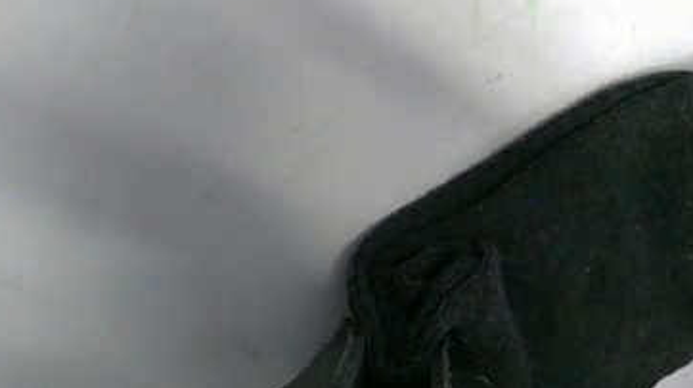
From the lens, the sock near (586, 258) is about 6.9 inches away.
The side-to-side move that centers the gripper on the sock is 1.6 inches right.
